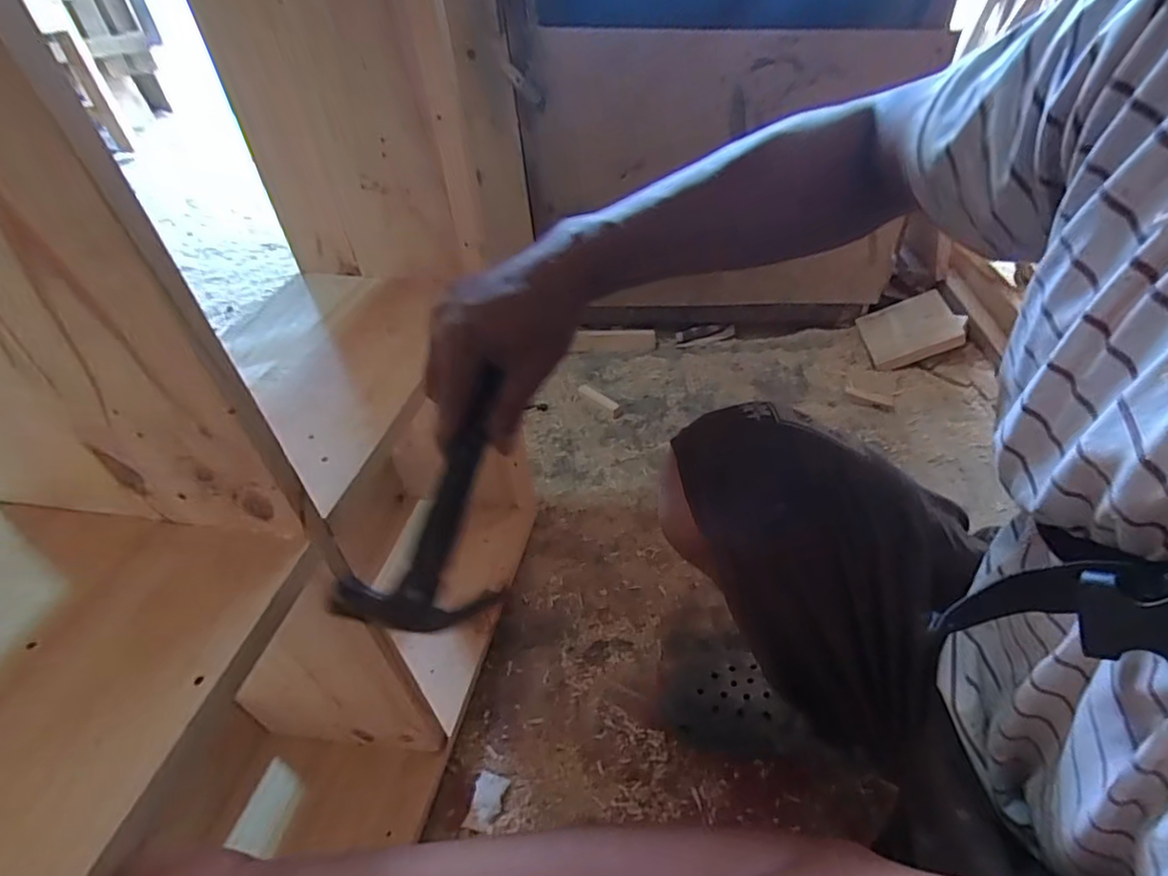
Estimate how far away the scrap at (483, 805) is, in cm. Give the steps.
Endpoints: (495, 772), (477, 833)
True span ~ 6.9 cm
Span in pixels = sqrt((495 - 477)**2 + (833 - 772)**2) = 64 px
Focal length ~ 580 px
Distance from the camera = focal length * true span / span in pixels = 580 * 6.9 / 64 = 62.5 cm
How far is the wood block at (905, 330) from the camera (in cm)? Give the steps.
Endpoints: (867, 353), (966, 316)
True span ~ 21.1 cm
Span in pixels = sqrt((966 - 867)**2 + (353 - 316)**2) = 106 px
Distance from the camera = focal length * true span / span in pixels = 580 * 21.1 / 106 = 115.5 cm
